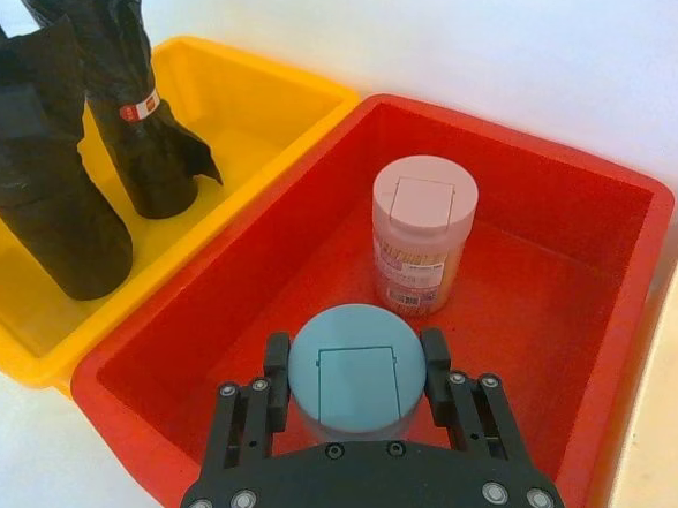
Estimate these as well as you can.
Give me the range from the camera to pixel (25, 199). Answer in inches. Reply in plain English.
Roughly 8.5 inches from the viewpoint.

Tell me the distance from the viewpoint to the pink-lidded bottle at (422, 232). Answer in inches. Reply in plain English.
The camera is 8.0 inches from the pink-lidded bottle at (422, 232).

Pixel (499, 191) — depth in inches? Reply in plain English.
The camera is 11.0 inches from pixel (499, 191).

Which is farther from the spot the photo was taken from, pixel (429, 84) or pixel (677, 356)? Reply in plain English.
The more distant is pixel (429, 84).

